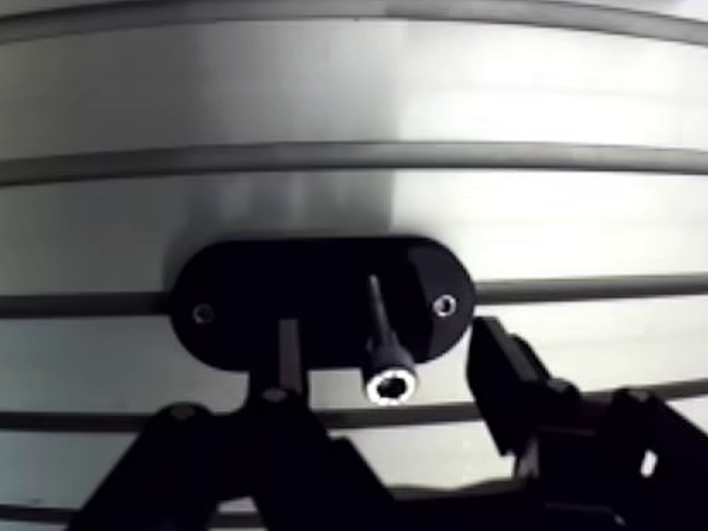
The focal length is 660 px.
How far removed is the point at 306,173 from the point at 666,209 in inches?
5.49

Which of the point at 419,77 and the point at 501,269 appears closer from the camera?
the point at 419,77

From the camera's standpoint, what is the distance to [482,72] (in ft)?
0.691

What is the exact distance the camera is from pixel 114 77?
0.645 ft

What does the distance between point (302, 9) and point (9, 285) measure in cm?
14.1

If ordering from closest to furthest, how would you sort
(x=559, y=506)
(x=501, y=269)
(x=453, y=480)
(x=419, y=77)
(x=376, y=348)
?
(x=559, y=506) < (x=376, y=348) < (x=419, y=77) < (x=501, y=269) < (x=453, y=480)

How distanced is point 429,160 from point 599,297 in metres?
0.088

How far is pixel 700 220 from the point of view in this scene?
0.783 ft

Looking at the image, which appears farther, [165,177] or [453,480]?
[453,480]

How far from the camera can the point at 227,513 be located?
10.26 inches

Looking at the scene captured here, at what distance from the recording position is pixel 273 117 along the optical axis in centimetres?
20.7

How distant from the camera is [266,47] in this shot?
0.656 feet

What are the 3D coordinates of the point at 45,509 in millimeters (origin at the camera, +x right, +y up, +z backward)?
(-133, -108, -250)

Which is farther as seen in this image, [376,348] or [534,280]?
[534,280]

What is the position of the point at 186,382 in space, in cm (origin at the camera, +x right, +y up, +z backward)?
(-6.1, -4.3, -23.4)

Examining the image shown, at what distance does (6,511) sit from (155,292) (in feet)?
0.439

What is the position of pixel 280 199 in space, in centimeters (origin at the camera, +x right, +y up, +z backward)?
(-2.4, 2.2, -21.7)

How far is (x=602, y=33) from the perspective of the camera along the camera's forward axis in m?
0.211

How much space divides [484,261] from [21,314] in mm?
170

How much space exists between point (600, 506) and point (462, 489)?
7.15 inches

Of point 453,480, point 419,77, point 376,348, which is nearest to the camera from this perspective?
point 376,348

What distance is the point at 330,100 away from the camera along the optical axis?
0.208 meters

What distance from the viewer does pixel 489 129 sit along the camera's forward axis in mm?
217
